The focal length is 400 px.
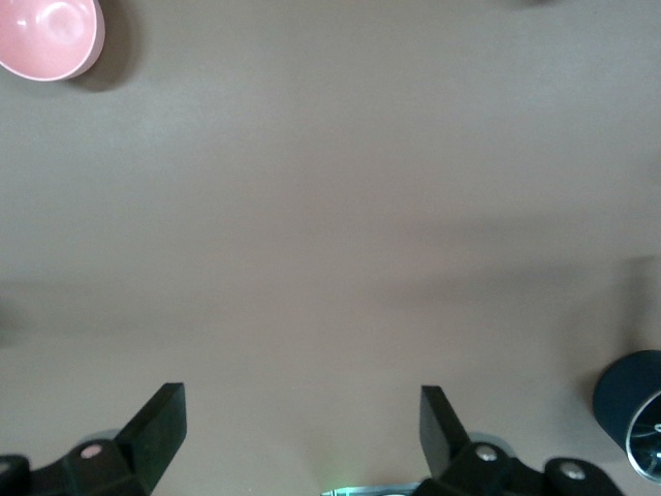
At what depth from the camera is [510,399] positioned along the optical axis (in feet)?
2.021

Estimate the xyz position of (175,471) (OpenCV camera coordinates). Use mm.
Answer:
(-258, 362, 646)

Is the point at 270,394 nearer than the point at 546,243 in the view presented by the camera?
No

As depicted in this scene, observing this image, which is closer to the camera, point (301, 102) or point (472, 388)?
point (301, 102)

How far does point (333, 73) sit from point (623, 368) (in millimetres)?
587

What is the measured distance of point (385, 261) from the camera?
21.93 inches

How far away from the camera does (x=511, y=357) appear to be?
59.7 cm

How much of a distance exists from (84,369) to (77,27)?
0.468m

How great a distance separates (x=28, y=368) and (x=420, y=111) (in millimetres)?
677

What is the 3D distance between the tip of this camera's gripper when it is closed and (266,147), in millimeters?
408

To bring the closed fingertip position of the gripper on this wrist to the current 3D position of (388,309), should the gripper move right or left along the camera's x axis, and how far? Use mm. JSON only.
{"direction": "right", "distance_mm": 91}

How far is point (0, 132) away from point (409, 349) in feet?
2.042

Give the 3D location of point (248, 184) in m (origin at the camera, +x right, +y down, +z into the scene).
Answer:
(-0.112, -0.086, 0.528)

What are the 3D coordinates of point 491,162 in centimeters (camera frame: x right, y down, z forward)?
(20.8, -11.4, 52.4)

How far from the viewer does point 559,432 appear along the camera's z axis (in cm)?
63.2

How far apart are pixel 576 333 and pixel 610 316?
53 millimetres

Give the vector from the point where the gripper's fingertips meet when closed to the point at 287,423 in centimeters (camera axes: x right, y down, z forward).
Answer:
(-6.1, 21.2, 46.0)

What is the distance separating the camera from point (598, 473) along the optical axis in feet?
0.315

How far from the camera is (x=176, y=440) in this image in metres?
0.142

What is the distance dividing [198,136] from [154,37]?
12.5 cm

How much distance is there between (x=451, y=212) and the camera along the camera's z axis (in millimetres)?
540

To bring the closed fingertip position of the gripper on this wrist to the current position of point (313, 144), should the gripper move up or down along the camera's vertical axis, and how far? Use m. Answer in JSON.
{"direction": "up", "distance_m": 0.196}

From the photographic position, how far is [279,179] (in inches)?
20.74

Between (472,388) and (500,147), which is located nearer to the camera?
(500,147)

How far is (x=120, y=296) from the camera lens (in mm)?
567
